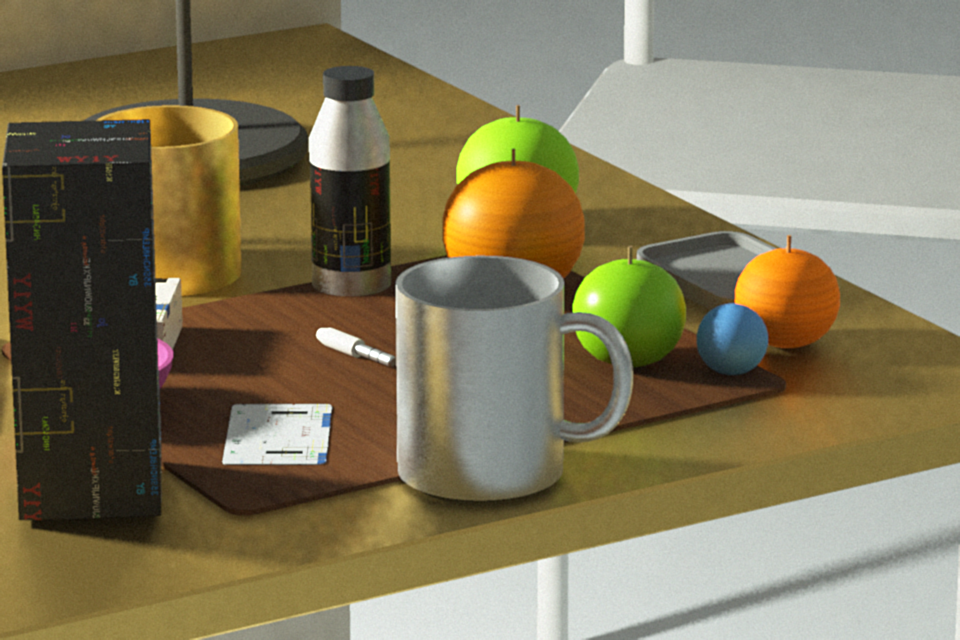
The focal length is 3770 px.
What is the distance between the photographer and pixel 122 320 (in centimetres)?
187.6

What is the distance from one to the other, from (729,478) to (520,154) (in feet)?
1.285

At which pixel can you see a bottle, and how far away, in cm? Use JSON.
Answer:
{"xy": [350, 188], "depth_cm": 220.5}

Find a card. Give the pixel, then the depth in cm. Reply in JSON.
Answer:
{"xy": [277, 434], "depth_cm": 201.7}

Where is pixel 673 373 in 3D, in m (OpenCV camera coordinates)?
(0.108, 0.030, 2.105)

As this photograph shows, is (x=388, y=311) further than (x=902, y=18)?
No

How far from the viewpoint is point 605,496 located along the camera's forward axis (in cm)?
194.5

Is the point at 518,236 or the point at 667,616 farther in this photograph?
the point at 667,616

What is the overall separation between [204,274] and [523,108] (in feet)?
9.447

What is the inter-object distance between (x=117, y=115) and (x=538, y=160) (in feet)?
0.846

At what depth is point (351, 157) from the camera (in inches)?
86.58

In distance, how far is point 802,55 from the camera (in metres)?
5.342

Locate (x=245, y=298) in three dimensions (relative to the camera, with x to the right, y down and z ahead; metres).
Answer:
(-0.138, -0.013, 2.225)

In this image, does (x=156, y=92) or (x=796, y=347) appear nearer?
(x=796, y=347)

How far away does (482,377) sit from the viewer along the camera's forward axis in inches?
75.18

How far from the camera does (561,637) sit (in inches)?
135.16

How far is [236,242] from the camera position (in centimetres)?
225.9

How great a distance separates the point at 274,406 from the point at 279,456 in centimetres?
7.3

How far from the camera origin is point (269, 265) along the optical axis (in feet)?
7.513
